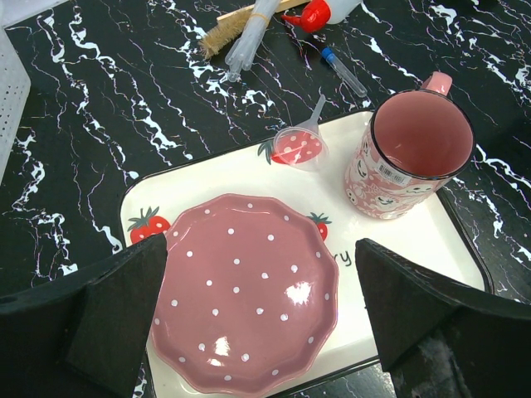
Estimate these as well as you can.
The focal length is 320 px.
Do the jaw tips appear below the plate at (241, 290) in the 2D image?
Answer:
No.
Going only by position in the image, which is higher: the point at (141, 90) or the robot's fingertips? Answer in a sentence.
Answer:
The point at (141, 90) is higher in the image.
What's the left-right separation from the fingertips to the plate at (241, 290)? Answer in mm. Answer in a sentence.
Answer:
Relative to the jaws, the side-to-side position of the plate at (241, 290) is 25 mm left.
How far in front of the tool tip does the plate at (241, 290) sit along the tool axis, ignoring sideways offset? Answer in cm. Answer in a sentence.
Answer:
The plate at (241, 290) lies ahead of the gripper tips, along the gripper axis, by 6.3 cm.
